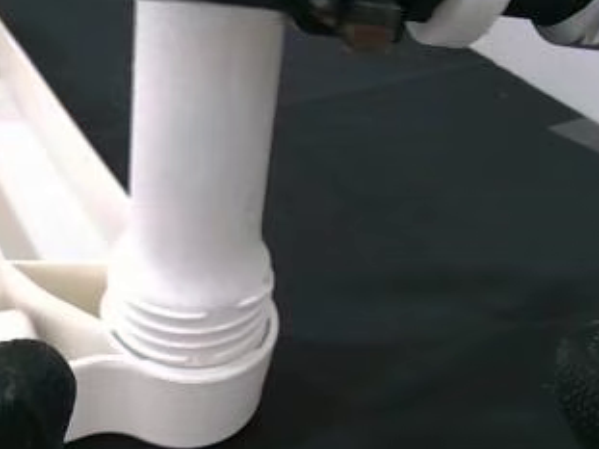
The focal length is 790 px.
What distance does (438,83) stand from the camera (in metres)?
0.507

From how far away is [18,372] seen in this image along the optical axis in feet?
0.281

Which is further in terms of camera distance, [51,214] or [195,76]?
[51,214]

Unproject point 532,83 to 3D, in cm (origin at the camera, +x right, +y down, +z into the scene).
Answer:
(15.1, -9.1, 52.9)

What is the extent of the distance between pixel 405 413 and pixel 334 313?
0.178ft

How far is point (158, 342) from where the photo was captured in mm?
229

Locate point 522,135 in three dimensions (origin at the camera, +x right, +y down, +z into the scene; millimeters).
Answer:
(128, -51, 467)

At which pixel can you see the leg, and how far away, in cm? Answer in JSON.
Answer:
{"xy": [195, 326], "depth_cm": 22.8}

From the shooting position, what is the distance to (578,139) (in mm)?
473

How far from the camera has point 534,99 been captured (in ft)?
1.672

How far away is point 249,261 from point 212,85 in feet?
0.190

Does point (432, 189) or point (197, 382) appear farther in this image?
point (432, 189)

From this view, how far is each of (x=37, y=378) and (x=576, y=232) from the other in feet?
1.140

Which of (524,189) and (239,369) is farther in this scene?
(524,189)

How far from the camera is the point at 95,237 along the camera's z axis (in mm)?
323

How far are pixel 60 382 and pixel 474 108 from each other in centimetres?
42.3

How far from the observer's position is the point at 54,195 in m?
0.343

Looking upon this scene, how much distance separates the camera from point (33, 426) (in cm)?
8.5
